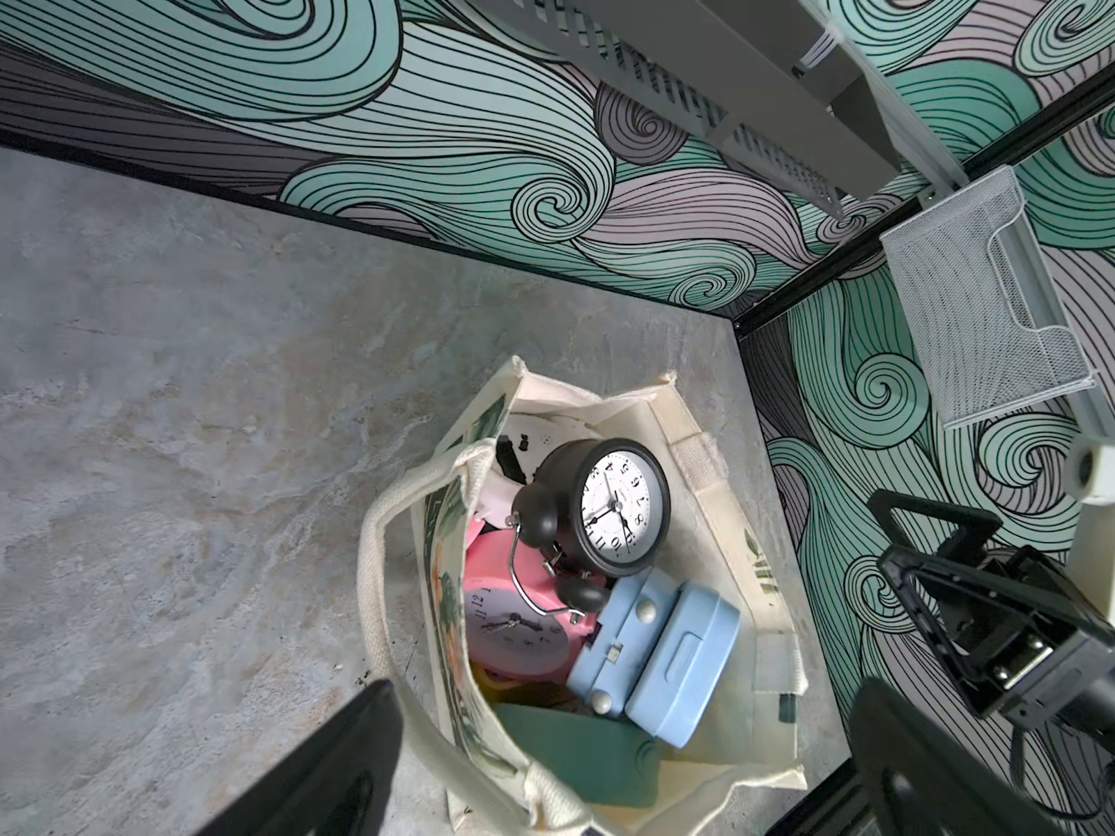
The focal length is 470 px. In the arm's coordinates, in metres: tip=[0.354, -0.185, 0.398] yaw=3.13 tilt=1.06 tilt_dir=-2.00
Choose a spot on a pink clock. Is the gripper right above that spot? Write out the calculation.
Pink clock: pixel (502, 622)
Spot straight below the gripper: (344, 679)
Gap right in the image ≈ 0.068 m
Gap up in the image ≈ 0.034 m
Image right, in the arm's axes = (cos(yaw), sin(yaw)) = (cos(3.13), sin(3.13)) = (-1.000, 0.012)
Image up, in the arm's axes = (-sin(yaw), cos(yaw)) = (-0.012, -1.000)
Move = gap right · image right + gap up · image up = 0.068 · (-1.000, 0.012) + 0.034 · (-0.012, -1.000) = (-0.068, -0.033) m
New position = tip + move = (0.354, -0.185) + (-0.068, -0.033) = (0.286, -0.218) m
Length of the move = √((-0.068)² + (-0.033)²) = 0.076 m
Lined up (within 0.02 m)? 0.076 ≥ 0.02, so no
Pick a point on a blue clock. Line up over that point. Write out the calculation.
Blue clock: pixel (662, 652)
Spot straight below the gripper: (344, 679)
Gap right in the image ≈ 0.138 m
Gap up in the image ≈ 0.015 m
Image right, in the arm's axes = (cos(yaw), sin(yaw)) = (cos(3.13), sin(3.13)) = (-1.000, 0.012)
Image up, in the arm's axes = (-sin(yaw), cos(yaw)) = (-0.012, -1.000)
Move = gap right · image right + gap up · image up = 0.138 · (-1.000, 0.012) + 0.015 · (-0.012, -1.000) = (-0.138, -0.013) m
New position = tip + move = (0.354, -0.185) + (-0.138, -0.013) = (0.216, -0.198) m
Length of the move = √((-0.138)² + (-0.013)²) = 0.139 m
Already lined up (within 0.02 m)? 0.139 ≥ 0.02, so no
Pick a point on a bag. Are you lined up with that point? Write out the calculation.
Bag: pixel (759, 655)
Spot straight below the gripper: (344, 679)
Gap right in the image ≈ 0.242 m
Gap up in the image ≈ 0.014 m
Image right, in the arm's axes = (cos(yaw), sin(yaw)) = (cos(3.13), sin(3.13)) = (-1.000, 0.012)
Image up, in the arm's axes = (-sin(yaw), cos(yaw)) = (-0.012, -1.000)
Move = gap right · image right + gap up · image up = 0.242 · (-1.000, 0.012) + 0.014 · (-0.012, -1.000) = (-0.242, -0.011) m
New position = tip + move = (0.354, -0.185) + (-0.242, -0.011) = (0.112, -0.196) m
Length of the move = √((-0.242)² + (-0.011)²) = 0.242 m
Lined up (within 0.02 m)? 0.242 ≥ 0.02, so no
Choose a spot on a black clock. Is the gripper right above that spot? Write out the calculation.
Black clock: pixel (622, 511)
Spot straight below the gripper: (344, 679)
Gap right in the image ≈ 0.105 m
Gap up in the image ≈ 0.091 m
Image right, in the arm's axes = (cos(yaw), sin(yaw)) = (cos(3.13), sin(3.13)) = (-1.000, 0.012)
Image up, in the arm's axes = (-sin(yaw), cos(yaw)) = (-0.012, -1.000)
Move = gap right · image right + gap up · image up = 0.105 · (-1.000, 0.012) + 0.091 · (-0.012, -1.000) = (-0.106, -0.090) m
New position = tip + move = (0.354, -0.185) + (-0.106, -0.090) = (0.248, -0.275) m
Length of the move = √((-0.106)² + (-0.090)²) = 0.139 m
Lined up (within 0.02 m)? 0.139 ≥ 0.02, so no
